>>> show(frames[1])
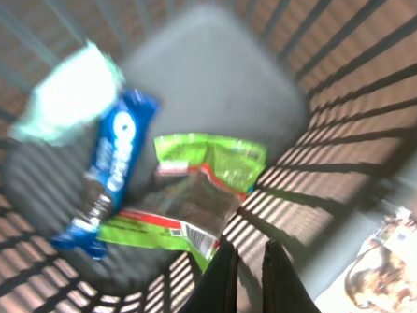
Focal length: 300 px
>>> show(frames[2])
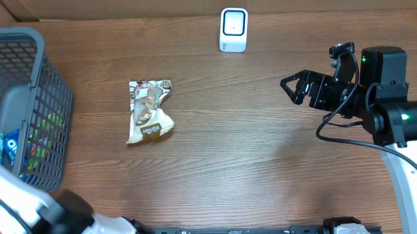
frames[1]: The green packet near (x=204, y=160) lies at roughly 35.7 centimetres from the camera.
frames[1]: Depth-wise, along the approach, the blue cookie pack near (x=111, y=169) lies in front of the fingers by 22.5 centimetres.
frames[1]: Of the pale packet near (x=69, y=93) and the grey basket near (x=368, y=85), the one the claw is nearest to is the grey basket.
